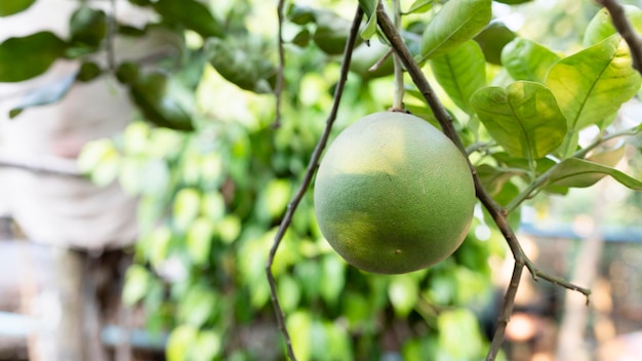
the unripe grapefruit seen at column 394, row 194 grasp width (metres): 0.11
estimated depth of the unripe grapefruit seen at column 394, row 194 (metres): 0.61
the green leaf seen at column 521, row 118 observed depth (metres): 0.64
